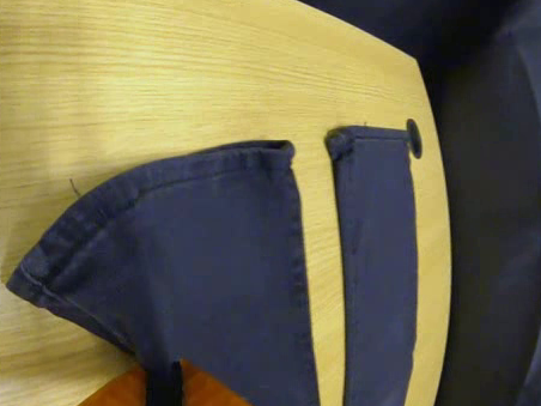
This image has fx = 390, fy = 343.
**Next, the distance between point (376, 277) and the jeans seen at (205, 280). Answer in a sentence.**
I'd say 20.5 cm.

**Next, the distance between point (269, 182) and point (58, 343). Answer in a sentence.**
I'd say 15.2 cm.

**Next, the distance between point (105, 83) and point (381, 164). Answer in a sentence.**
I'd say 27.0 cm.

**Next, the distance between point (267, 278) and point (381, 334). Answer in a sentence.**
I'd say 20.2 cm.

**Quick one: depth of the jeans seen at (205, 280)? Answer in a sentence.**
It's 18.6 cm away.

